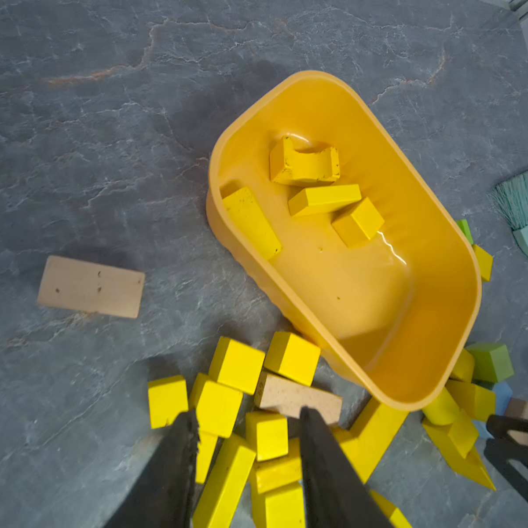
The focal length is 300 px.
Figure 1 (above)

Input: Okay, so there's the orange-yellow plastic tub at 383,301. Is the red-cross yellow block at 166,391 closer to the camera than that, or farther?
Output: closer
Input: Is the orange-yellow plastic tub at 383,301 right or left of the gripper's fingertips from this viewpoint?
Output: right
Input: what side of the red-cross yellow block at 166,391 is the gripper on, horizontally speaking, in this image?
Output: right
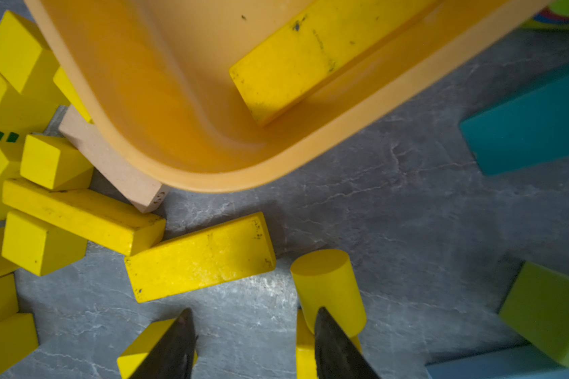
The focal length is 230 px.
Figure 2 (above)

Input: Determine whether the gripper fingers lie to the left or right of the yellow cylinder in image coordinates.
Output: left
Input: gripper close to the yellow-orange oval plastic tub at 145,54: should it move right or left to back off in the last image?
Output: right
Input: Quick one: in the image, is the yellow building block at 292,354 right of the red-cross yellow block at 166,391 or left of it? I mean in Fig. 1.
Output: right
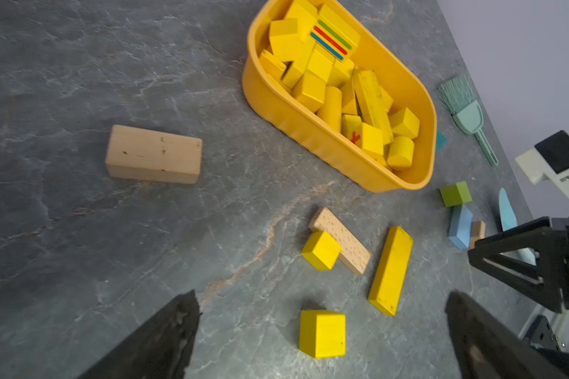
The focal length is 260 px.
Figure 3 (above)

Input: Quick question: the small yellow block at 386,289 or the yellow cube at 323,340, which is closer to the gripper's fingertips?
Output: yellow cube
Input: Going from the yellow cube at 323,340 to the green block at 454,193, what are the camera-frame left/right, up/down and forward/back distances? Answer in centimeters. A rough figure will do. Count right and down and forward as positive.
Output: (21, -9, 18)
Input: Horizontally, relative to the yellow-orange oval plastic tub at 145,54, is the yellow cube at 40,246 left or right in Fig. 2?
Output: left
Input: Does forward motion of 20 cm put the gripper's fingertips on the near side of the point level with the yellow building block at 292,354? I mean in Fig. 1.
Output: no
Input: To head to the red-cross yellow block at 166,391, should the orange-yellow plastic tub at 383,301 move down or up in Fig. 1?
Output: down
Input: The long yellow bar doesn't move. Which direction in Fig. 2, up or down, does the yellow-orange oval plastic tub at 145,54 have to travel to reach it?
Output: down
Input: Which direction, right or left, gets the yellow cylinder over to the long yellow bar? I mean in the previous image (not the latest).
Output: left
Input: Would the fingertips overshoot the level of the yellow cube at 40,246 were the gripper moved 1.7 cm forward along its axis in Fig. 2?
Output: no
